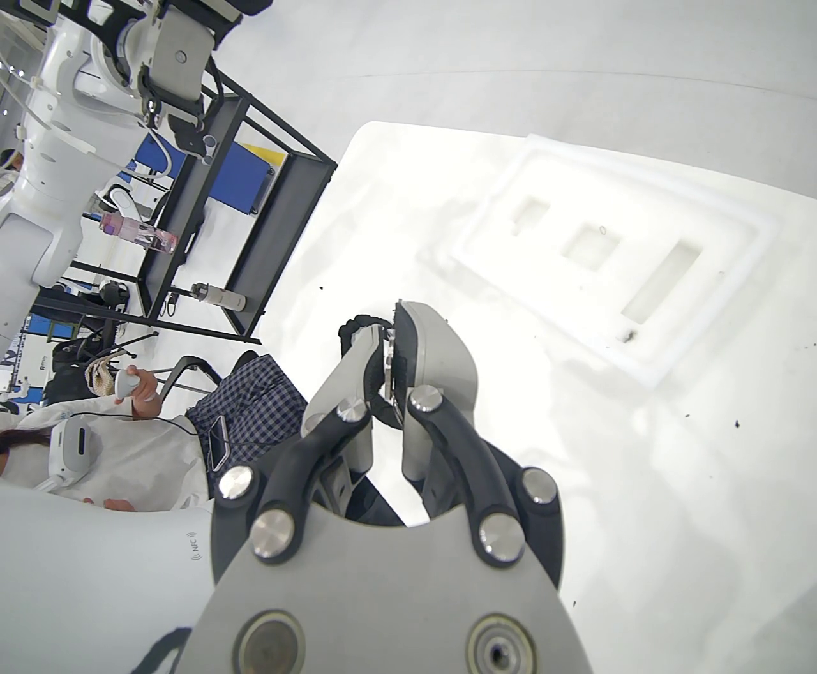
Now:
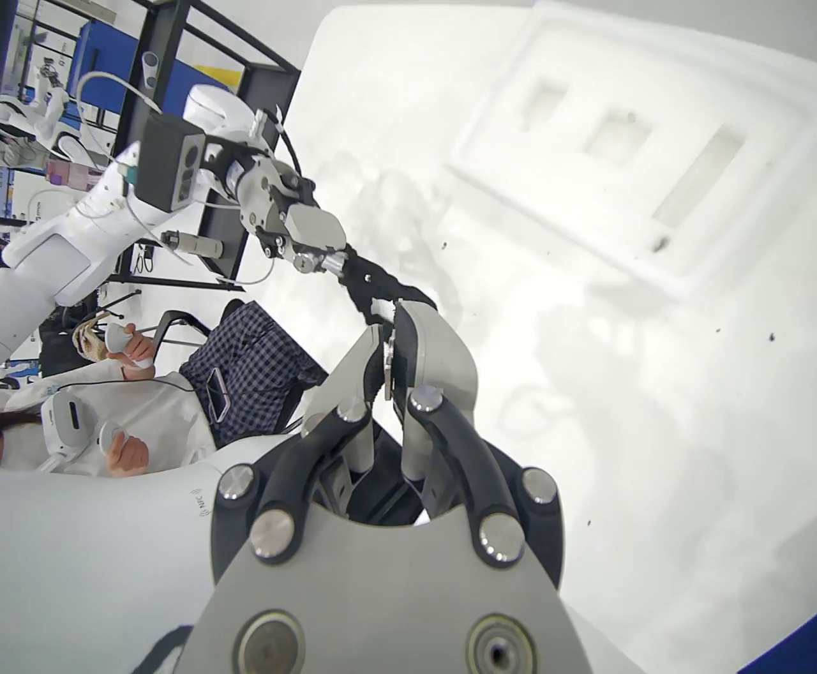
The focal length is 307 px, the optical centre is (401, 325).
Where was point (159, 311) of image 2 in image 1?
[175, 355]
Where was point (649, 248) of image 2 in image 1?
[619, 339]
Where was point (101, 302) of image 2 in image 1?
[117, 340]
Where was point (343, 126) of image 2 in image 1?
[367, 214]
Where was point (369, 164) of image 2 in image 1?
[386, 247]
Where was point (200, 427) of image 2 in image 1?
[197, 473]
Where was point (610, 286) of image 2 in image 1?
[588, 369]
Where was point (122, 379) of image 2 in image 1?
[130, 414]
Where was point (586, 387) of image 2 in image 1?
[568, 462]
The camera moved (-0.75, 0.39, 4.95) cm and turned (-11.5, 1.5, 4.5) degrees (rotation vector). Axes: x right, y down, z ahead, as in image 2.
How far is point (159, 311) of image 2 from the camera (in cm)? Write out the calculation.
In image 1: (175, 355)
Lens distortion: small
Corrected for the turn = (175, 355) rotated by (11.5, -1.5, -4.5) degrees = (164, 311)
Shift in x = 164 - 159 = 5 px, too small to triangulate
Depth by eye: about 265.7 cm
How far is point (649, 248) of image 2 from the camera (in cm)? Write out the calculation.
In image 1: (619, 339)
Lens distortion: too large to triangulate
Depth by eye: about 27.7 cm
